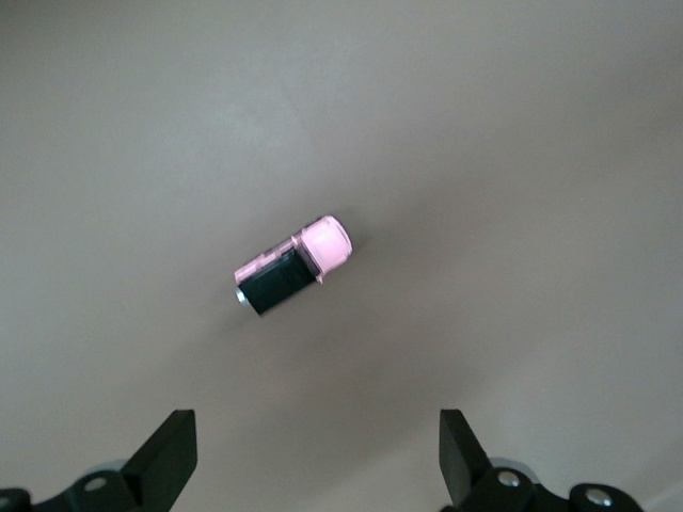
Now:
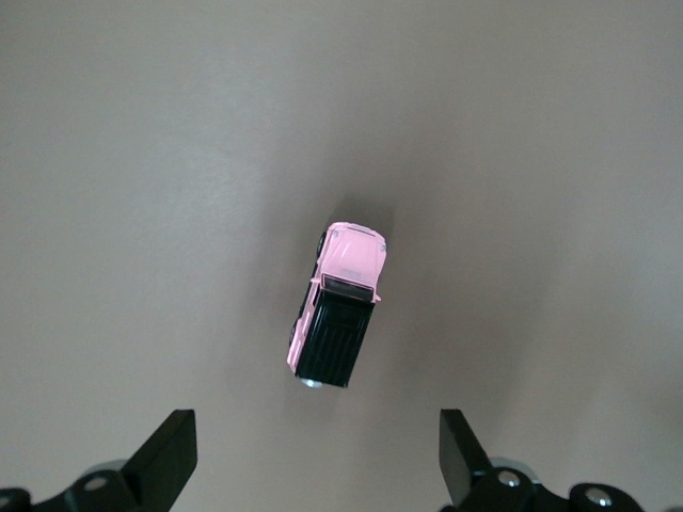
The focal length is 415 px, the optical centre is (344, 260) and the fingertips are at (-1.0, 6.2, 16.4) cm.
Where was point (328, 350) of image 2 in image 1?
[268, 286]
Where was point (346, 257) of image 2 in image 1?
[321, 241]
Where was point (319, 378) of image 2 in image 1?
[250, 297]
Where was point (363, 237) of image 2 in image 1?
[340, 238]
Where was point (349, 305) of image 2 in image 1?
[302, 269]
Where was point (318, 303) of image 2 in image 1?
[285, 253]
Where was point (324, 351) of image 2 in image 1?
[266, 285]
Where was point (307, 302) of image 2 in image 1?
[277, 247]
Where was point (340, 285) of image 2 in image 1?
[306, 254]
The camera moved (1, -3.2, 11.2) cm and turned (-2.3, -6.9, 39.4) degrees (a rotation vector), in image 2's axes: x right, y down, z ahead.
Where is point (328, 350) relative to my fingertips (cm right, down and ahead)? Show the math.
Match in image 1: (268, 286)
Lens distortion: small
With the camera's turn undone = (268, 286) rotated by (2.3, 6.9, -39.4) degrees = (343, 296)
Disparity in y = 296 - 350 = -54 px
Pixels from centre = 296 - 260 = 36 px
Depth = (focal length × move down - pixels from centre × move ahead) / disparity = (415 × (-3.2) - 36 × 11.2) / (-54) = (-1328 - 403.2) / (-54) = -1731.2 / (-54) = 32.1 cm
Right of the camera = (x - centre x) × depth / focal length = (328 - 344) × 32.1 / 415 = -1.2 cm
Down from the camera = (y - centre y) × depth / focal length = (350 - 260) × 32.1 / 415 = 7.0 cm
Offset = (right, down, depth) - fingertips = (-1.2, 7.0, 32.1) - (-1.0, 6.2, 16.4) = (-0.2, 0.8, 15.7) cm
If I closed now, would that point be between the fingertips? no
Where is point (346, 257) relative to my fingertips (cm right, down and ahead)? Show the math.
Match in image 1: (321, 241)
Lens distortion: small
With the camera's turn undone = (321, 241) rotated by (2.3, 6.9, -39.4) degrees = (355, 228)
Disparity in y = 228 - 257 = -29 px
Pixels from centre = 228 - 260 = -32 px
Depth = (focal length × move down - pixels from centre × move ahead) / disparity = (415 × (-3.2) - (-32) × 11.2) / (-29) = (-1328 - (-358.4)) / (-29) = -969.6 / (-29) = 33.4 cm
Right of the camera = (x - centre x) × depth / focal length = (346 - 344) × 33.4 / 415 = 0.2 cm
Down from the camera = (y - centre y) × depth / focal length = (257 - 260) × 33.4 / 415 = -0.2 cm
Offset = (right, down, depth) - fingertips = (0.2, -0.2, 33.4) - (-1.0, 6.2, 16.4) = (1.2, -6.4, 17.0) cm
If I closed now, would that point be between the fingertips? no
